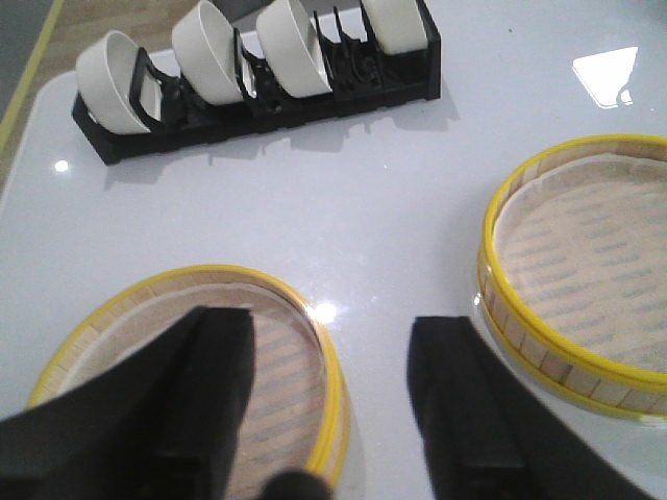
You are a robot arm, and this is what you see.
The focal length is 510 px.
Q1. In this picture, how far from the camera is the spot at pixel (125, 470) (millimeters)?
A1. 73 mm

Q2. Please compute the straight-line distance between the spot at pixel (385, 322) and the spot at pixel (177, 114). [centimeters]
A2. 36.2 cm

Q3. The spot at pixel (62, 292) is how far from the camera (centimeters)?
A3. 50.5 cm

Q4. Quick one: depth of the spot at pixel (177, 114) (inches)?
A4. 24.1 in

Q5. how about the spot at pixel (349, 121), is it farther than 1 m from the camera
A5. no

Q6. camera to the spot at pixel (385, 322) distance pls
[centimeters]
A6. 43.5 cm

